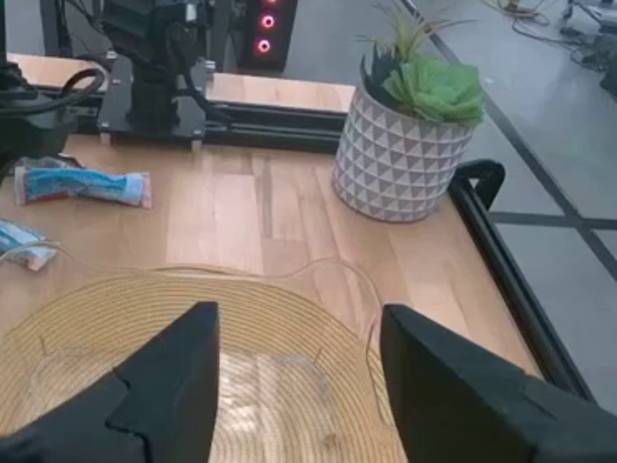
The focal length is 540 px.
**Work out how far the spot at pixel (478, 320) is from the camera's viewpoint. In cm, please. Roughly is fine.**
That's 53 centimeters.

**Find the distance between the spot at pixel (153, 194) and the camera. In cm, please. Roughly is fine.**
It's about 57 centimeters away.

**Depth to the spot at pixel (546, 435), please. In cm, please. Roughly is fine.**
I'd say 6 centimeters.

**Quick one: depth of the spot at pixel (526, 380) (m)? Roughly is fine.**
The spot at pixel (526, 380) sits about 0.08 meters away.

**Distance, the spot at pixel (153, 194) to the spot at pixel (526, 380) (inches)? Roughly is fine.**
It's about 21 inches.

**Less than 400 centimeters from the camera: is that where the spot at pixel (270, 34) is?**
Yes.

